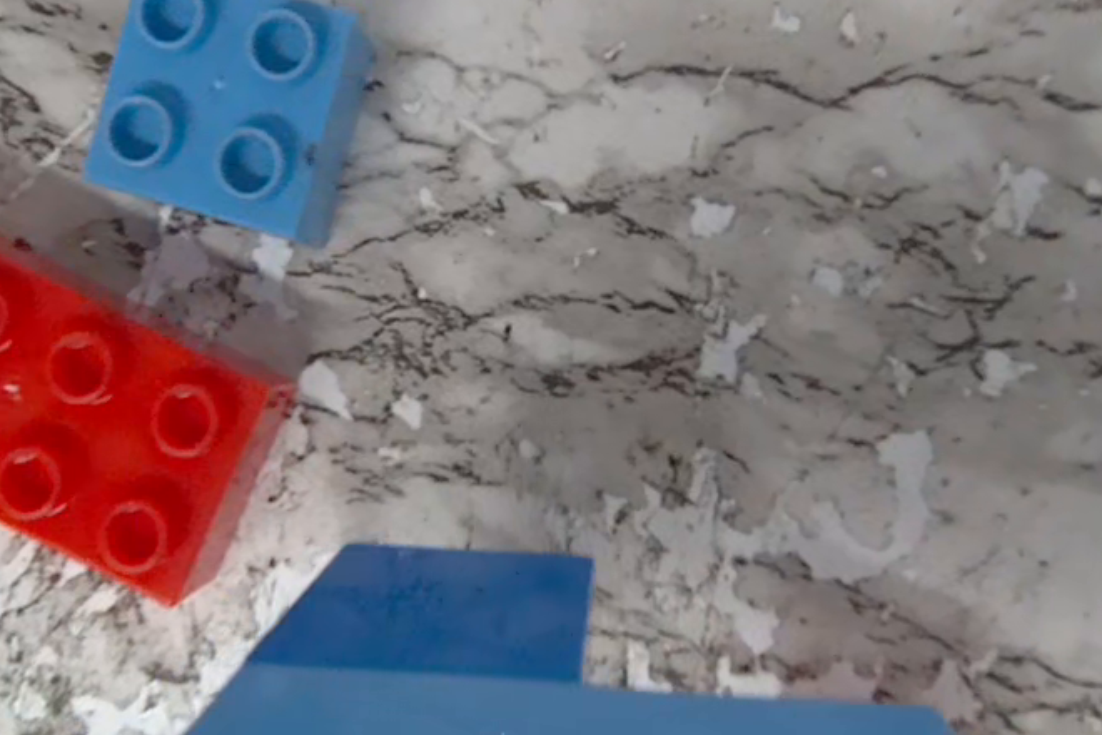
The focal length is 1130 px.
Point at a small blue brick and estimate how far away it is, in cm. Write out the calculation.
Pixel: (234, 86)
Edge pixels: (113, 67), (350, 131)
Apparent size = sqrt((350 - 113)^2 + (131 - 67)^2) = 245 px
Actual size: about 3.5 cm
Depth = focal length * actual size / apparent size = 1130 * 3.5 / 245 = 16.1 cm
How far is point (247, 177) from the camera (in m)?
0.16
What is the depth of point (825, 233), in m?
0.18
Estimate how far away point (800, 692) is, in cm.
17.3
